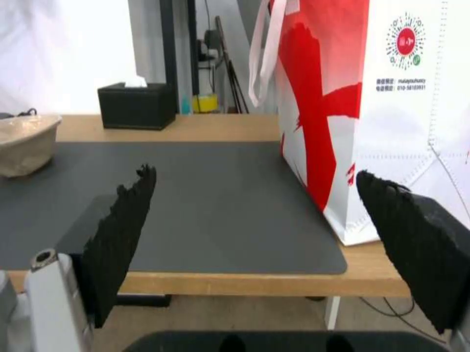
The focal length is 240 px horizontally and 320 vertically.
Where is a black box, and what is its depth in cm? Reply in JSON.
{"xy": [146, 108], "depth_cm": 71.6}
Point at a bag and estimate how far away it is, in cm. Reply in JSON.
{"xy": [372, 72], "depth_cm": 26.7}
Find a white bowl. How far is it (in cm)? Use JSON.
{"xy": [27, 136], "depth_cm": 44.3}
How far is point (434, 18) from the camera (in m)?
0.261
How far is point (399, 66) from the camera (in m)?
0.267
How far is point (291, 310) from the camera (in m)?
1.265
